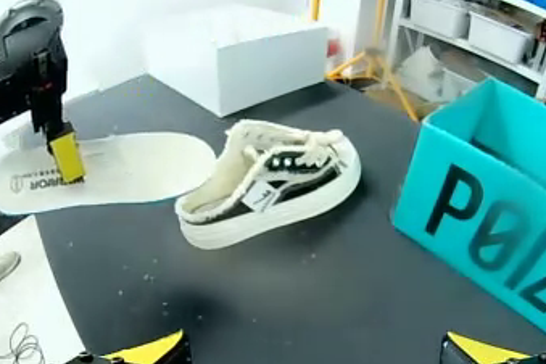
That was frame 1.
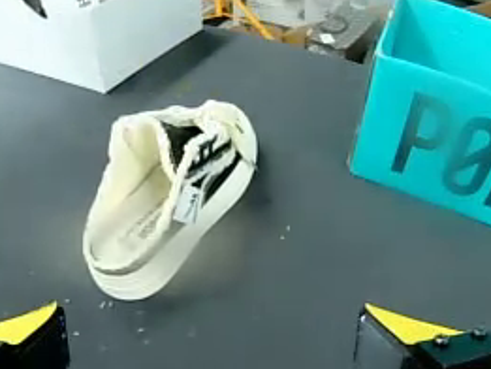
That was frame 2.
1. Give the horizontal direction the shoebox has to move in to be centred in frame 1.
left
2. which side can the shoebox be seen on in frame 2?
left
